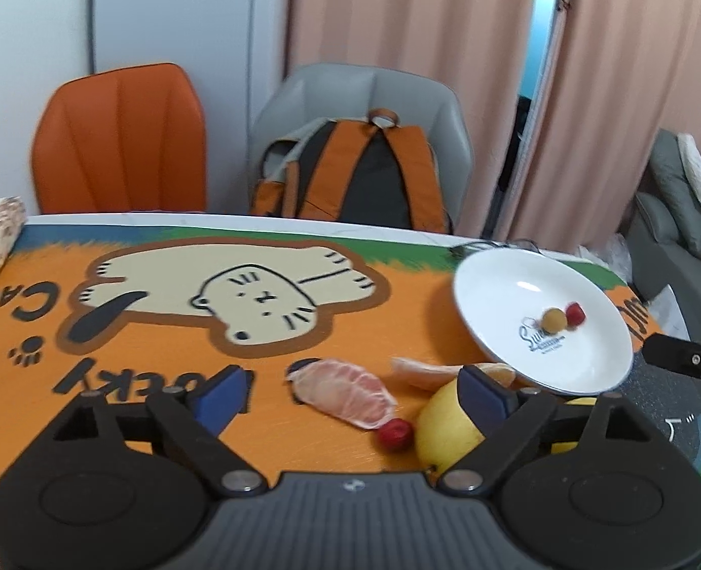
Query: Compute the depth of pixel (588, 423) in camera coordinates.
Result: Around 7.3cm.
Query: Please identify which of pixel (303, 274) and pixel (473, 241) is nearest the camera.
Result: Pixel (303, 274).
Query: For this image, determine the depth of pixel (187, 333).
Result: Around 31.4cm.
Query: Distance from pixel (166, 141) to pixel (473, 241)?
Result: Around 77.2cm.
